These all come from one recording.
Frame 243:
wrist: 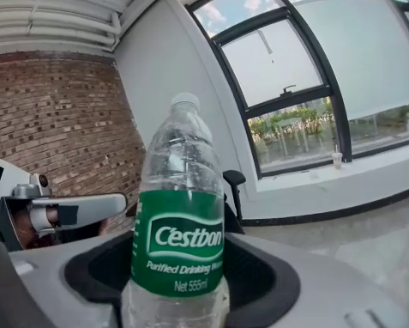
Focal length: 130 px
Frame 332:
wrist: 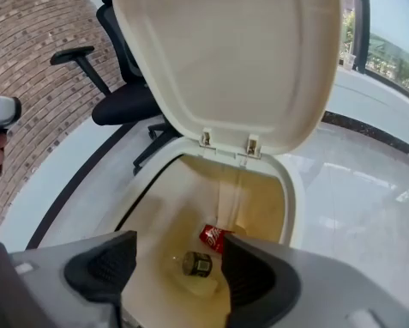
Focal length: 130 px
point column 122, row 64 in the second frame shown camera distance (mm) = 542
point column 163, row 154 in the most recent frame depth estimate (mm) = 190
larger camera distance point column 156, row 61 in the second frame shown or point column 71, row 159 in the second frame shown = point column 71, row 159 in the second frame shown
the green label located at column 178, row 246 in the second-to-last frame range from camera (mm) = 55
